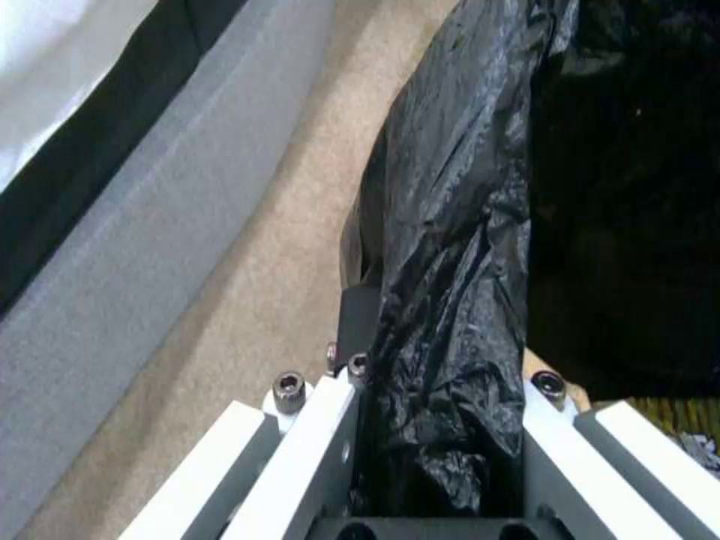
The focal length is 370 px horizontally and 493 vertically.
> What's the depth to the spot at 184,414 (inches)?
The spot at 184,414 sits about 17.4 inches away.
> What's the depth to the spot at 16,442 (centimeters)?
I'd estimate 33.9 centimeters.
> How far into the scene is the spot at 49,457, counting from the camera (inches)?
Around 15.0 inches.
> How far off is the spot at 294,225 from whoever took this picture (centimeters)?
About 56.1 centimeters.
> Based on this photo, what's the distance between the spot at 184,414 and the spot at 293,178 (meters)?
Best guess: 0.306 meters.
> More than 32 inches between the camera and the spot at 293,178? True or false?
false
